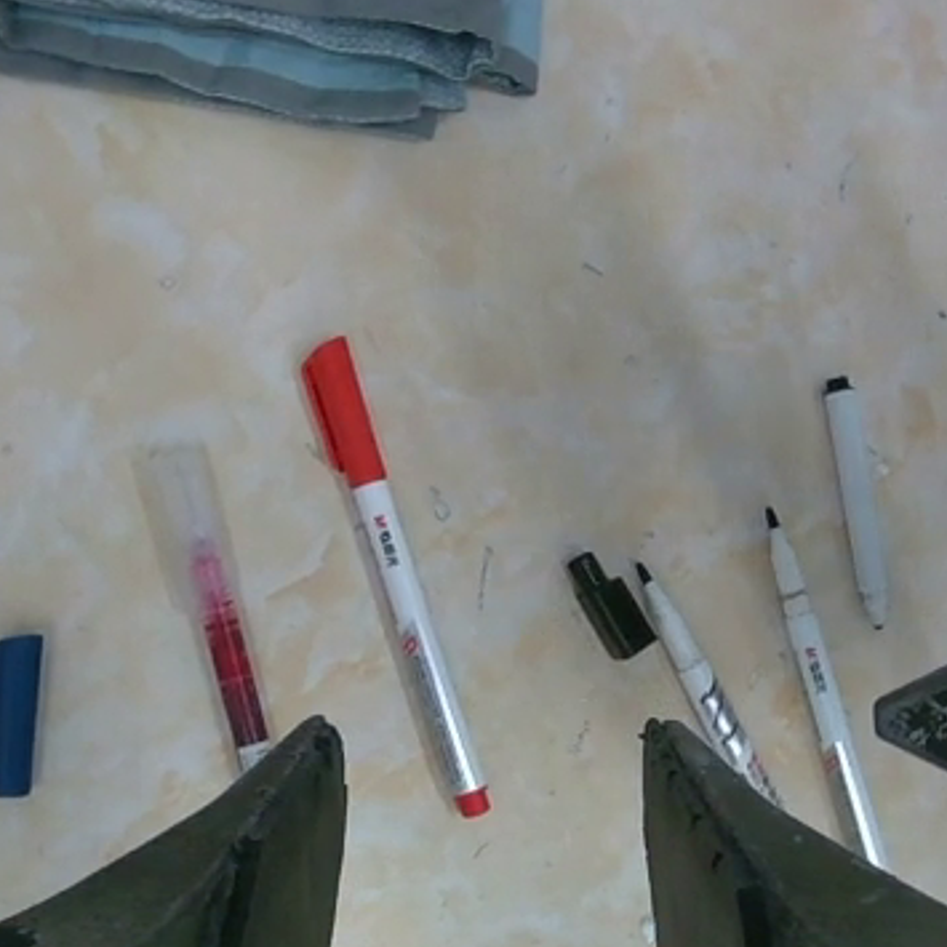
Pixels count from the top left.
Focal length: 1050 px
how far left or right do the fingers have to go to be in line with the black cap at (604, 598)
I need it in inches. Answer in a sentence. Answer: Laterally, the black cap at (604, 598) lies away from the gripper tips by 1.2in to the right.
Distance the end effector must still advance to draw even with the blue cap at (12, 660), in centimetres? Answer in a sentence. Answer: Only counting the approach direction, the blue cap at (12, 660) is forward of the fingertip plane by 7.9cm.
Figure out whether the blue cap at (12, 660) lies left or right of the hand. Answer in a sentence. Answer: To line up with the blue cap at (12, 660), the gripper must shift left.
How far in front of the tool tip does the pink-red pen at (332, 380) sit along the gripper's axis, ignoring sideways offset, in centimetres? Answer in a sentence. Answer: The remaining forward travel before the fingers are even with the pink-red pen at (332, 380) is 15.7cm.
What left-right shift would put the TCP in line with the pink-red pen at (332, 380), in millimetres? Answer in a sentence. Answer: To line the gripper up with the pink-red pen at (332, 380), it needs to move 47mm to the left.
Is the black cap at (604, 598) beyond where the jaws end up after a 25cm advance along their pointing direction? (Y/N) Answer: N.
